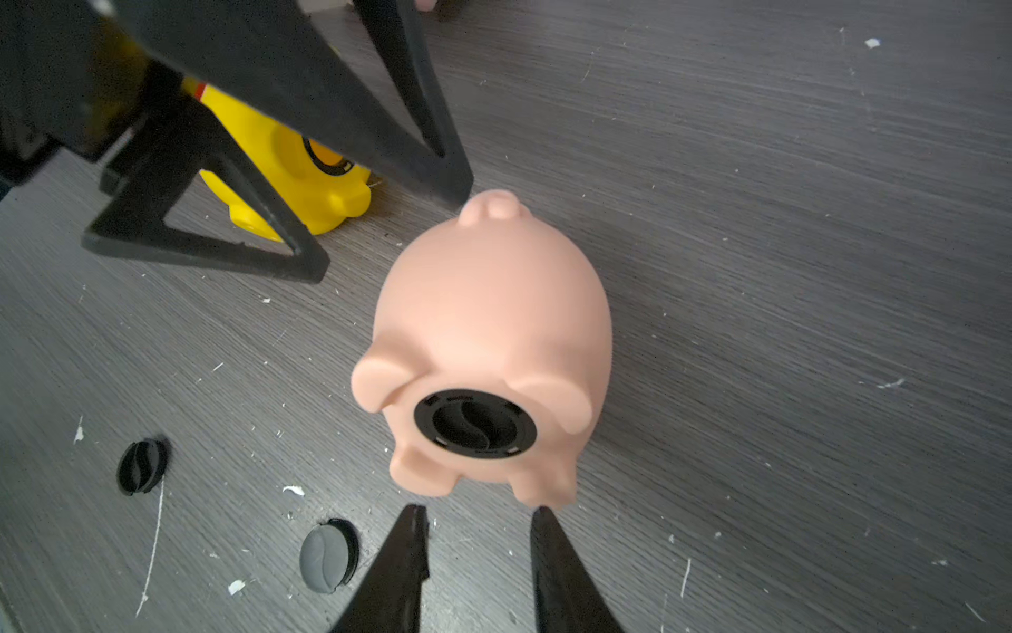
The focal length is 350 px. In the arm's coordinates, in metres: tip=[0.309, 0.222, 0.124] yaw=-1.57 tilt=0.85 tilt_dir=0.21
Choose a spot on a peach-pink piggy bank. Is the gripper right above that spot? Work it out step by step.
Peach-pink piggy bank: at (483, 370)
Going straight down, the gripper lands at: (539, 492)
Gap right in the picture ≈ 0.000 m
Gap up in the picture ≈ 0.035 m
Picture right, in the arm's axes = (cos(yaw), sin(yaw)) = (cos(-1.57), sin(-1.57)) = (0.001, -1.000)
Picture up, in the arm's axes = (-sin(yaw), cos(yaw)) = (1.000, 0.001)
Move = gap right · picture right + gap up · picture up = 0.000 · (0.001, -1.000) + 0.035 · (1.000, 0.001) = (0.035, 0.000) m
New position = tip + move = (0.309, 0.222) + (0.035, 0.000) = (0.344, 0.222) m
Length of the move = √(0.035² + 0.000²) = 0.035 m
Lined up (within 0.02 m)? 0.035 ≥ 0.02, so no
